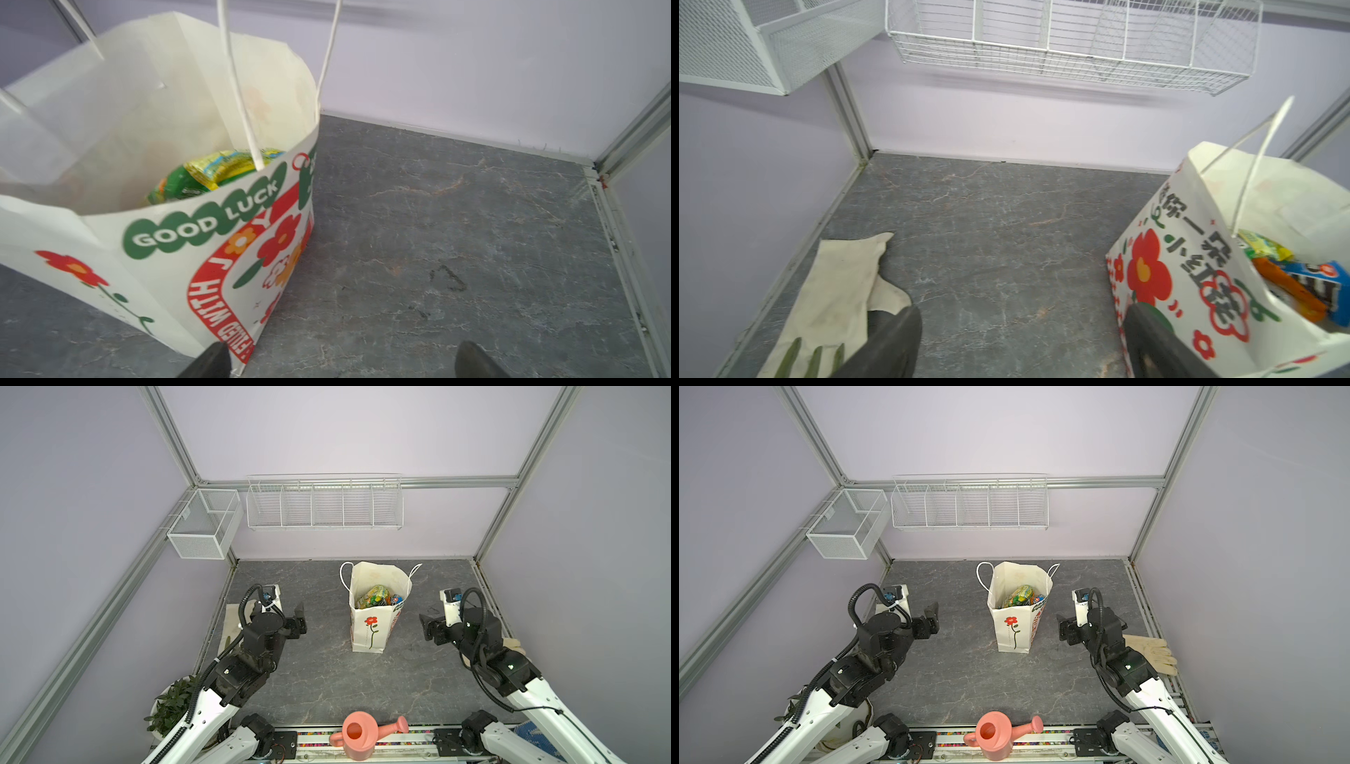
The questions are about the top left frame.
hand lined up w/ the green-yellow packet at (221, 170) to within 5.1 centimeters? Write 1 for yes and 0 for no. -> 0
